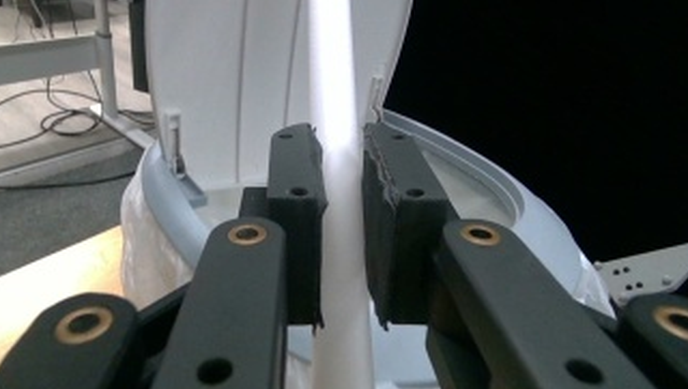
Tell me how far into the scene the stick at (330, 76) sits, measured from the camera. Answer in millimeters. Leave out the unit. 134
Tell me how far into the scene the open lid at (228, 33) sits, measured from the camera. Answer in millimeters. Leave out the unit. 215
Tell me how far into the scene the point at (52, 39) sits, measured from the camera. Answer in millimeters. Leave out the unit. 1662
